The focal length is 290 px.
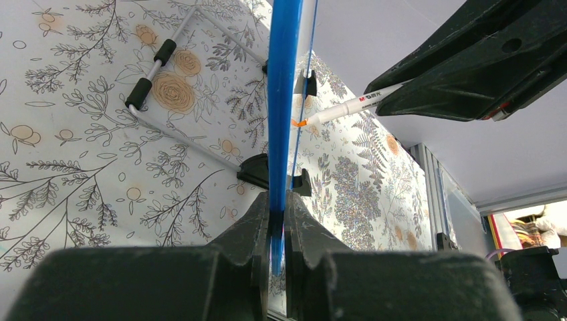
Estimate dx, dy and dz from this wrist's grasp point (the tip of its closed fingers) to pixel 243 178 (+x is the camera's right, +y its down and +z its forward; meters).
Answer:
(-0.035, -0.006, 0.109)

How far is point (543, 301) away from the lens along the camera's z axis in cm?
36.5

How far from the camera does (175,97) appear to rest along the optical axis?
0.796 ft

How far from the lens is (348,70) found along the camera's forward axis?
1.727 feet

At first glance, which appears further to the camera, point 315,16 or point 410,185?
point 410,185

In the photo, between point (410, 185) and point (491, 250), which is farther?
point (491, 250)

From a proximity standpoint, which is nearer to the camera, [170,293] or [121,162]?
[170,293]

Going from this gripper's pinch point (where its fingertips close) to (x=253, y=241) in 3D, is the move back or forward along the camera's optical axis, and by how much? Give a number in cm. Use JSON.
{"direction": "back", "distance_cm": 6.6}

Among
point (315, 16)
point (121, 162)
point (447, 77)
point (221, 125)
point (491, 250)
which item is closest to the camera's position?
point (447, 77)

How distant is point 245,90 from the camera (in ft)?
1.00

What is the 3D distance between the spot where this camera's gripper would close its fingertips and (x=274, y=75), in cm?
8.7

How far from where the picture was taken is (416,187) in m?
0.54

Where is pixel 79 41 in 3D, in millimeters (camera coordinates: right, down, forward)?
(-148, -88, 204)

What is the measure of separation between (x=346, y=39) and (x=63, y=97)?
421 mm

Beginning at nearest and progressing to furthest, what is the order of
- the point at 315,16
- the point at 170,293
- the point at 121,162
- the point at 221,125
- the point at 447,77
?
the point at 170,293 → the point at 447,77 → the point at 121,162 → the point at 221,125 → the point at 315,16

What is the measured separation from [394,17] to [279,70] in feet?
1.53

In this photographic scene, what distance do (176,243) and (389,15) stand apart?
450mm

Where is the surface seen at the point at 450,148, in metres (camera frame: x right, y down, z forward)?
(0.379, -0.035, 0.651)

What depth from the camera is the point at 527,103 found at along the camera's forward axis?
0.619 feet

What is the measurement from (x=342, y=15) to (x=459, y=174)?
0.51 metres

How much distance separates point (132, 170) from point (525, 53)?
9.95 inches

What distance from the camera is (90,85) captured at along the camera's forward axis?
0.20 meters

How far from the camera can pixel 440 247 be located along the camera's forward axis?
0.51 m

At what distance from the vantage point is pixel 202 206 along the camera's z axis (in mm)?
226

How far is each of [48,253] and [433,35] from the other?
0.864 ft

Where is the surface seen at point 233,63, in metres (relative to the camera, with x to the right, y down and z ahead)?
(-0.056, -0.107, 0.306)

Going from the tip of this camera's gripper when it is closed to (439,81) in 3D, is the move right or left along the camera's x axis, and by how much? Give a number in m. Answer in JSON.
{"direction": "right", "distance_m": 0.097}
